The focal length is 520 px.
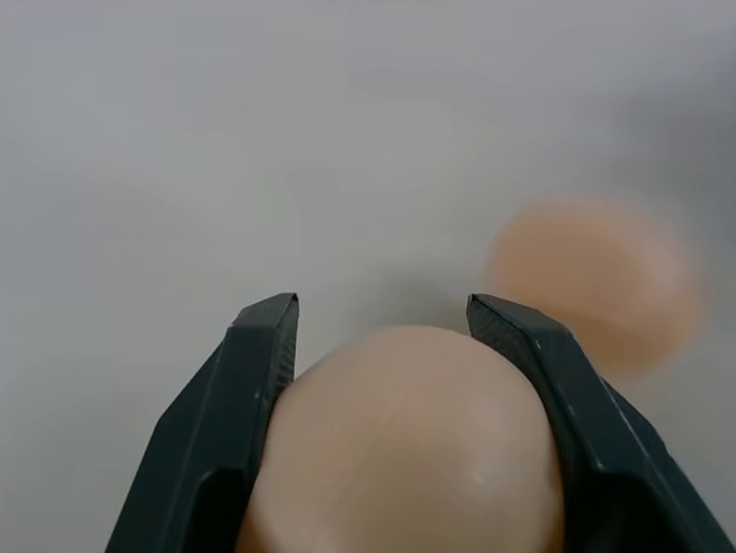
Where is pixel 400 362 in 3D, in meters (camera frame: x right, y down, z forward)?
(0.004, 0.011, 0.070)

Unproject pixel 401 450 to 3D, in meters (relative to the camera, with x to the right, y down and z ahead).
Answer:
(0.004, 0.020, 0.061)

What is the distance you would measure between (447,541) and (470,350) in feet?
0.081

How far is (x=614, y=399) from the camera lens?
66 mm

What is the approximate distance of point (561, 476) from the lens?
63mm

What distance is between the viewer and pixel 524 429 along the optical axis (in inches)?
2.50

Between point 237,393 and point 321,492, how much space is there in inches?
0.63

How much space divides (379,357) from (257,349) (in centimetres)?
1.7

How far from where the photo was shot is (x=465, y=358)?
0.070 metres

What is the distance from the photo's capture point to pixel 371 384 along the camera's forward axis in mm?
67

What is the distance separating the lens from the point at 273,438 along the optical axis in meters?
0.065

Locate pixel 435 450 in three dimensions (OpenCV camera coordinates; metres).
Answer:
(0.008, 0.020, 0.060)

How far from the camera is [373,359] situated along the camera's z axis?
7.1 cm

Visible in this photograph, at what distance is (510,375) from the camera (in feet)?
0.228

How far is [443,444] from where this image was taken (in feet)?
0.199
